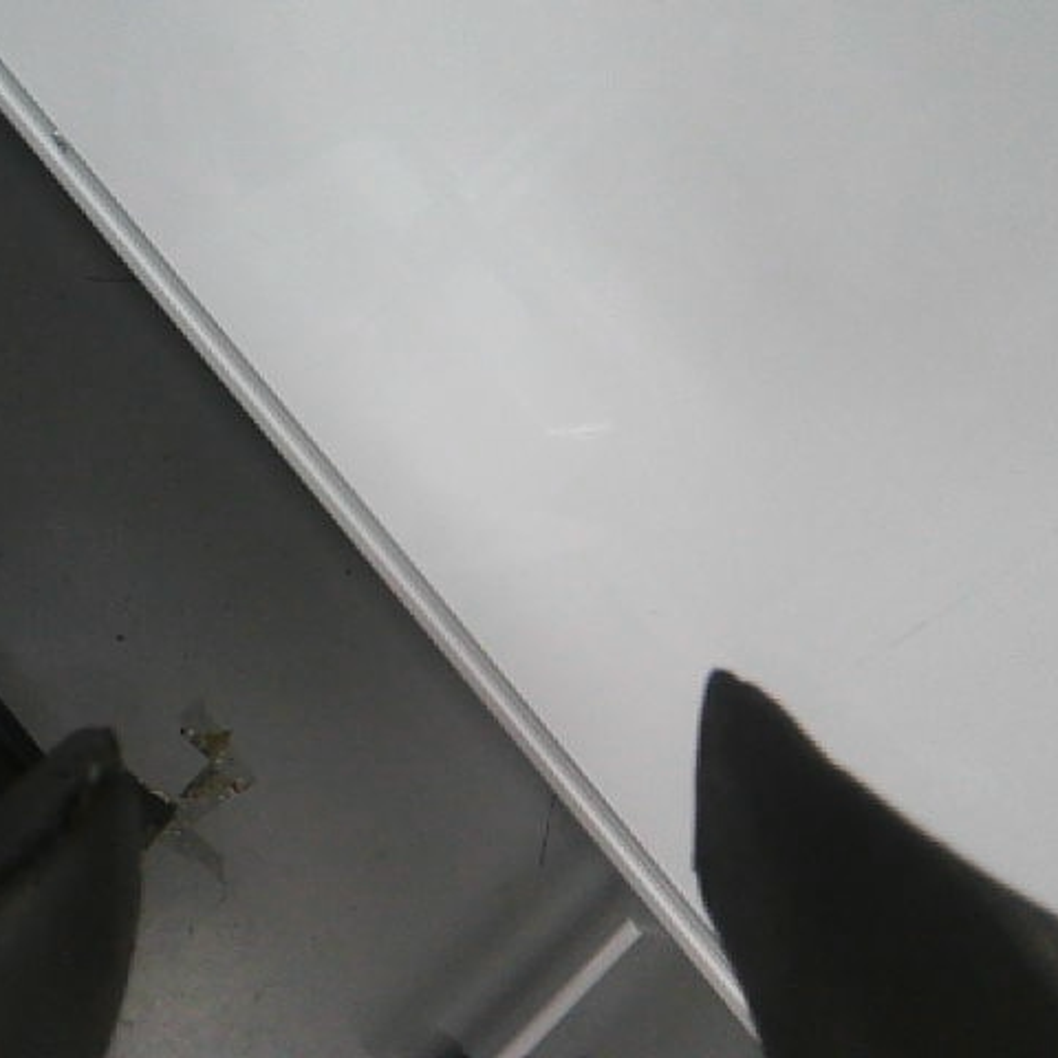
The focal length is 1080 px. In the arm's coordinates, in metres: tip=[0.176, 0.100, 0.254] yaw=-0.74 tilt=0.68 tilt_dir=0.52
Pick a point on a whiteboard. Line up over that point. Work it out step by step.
Whiteboard: pixel (677, 331)
Spot straight below the gripper: (176, 828)
Offset right in the image ≈ 0.129 m
Offset up in the image ≈ 0.146 m
Image right, in the arm's axes = (cos(yaw), sin(yaw)) = (cos(-0.74), sin(-0.74)) = (0.738, -0.674)
Image up, in the arm's axes = (-sin(yaw), cos(yaw)) = (0.674, 0.738)
Move = offset right × image right + offset up × image up = 0.129 × (0.738, -0.674) + 0.146 × (0.674, 0.738) = (0.194, 0.021) m
Target = tip + move = (0.176, 0.100) + (0.194, 0.021) = (0.370, 0.121) m
Distance to move = √(0.194² + 0.021²) = 0.195 m
Lined up before the move (within 0.02 m)? 0.195 ≥ 0.02, so no
